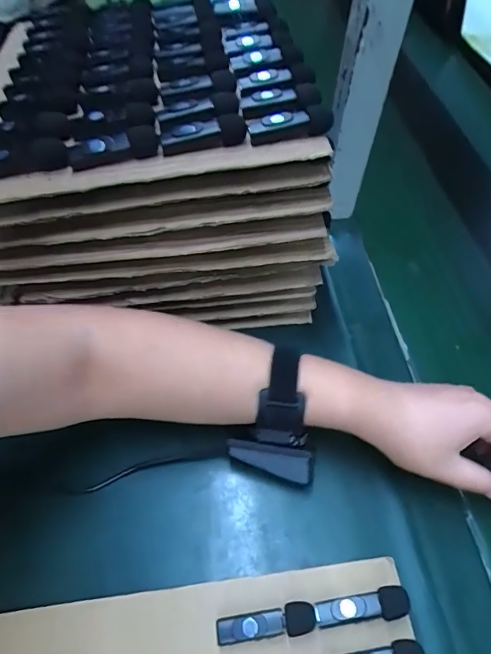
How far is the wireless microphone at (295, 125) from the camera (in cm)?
31.3
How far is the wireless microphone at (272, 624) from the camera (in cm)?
28.5
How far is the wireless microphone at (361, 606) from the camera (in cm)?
29.2
